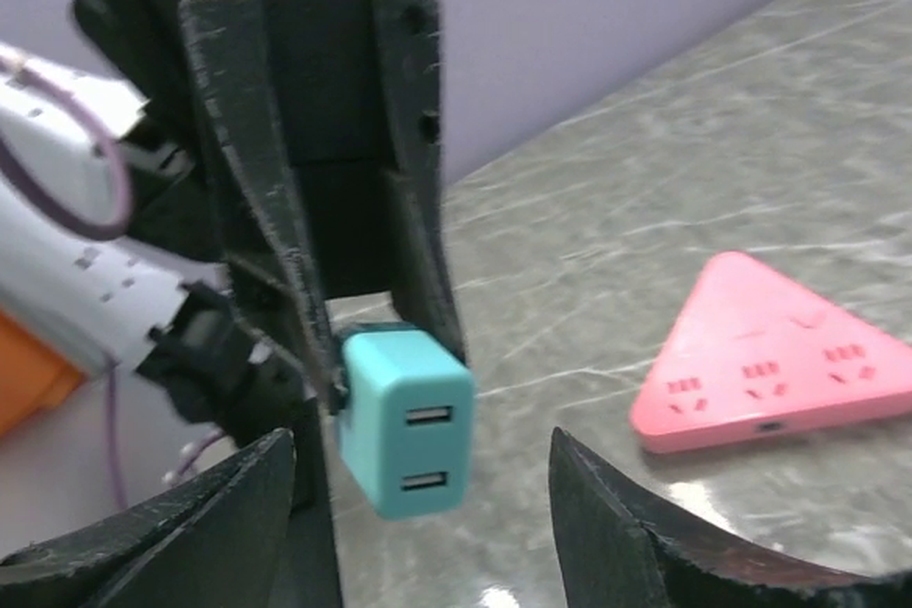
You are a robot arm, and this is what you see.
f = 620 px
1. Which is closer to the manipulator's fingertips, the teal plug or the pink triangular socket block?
the teal plug
